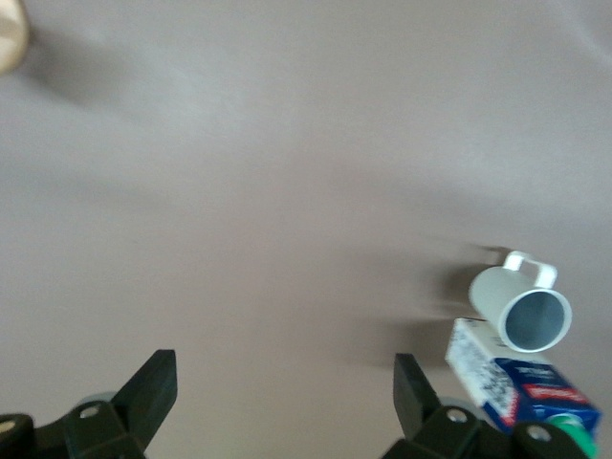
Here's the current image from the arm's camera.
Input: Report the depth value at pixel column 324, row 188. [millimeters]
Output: 503 millimeters
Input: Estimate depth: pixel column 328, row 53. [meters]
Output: 0.463 meters
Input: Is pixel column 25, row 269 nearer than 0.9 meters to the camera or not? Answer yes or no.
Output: yes
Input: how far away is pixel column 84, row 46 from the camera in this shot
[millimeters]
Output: 461 millimeters
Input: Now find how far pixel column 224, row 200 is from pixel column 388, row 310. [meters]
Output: 0.284 meters
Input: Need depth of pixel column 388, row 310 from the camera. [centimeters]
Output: 54.4 centimeters
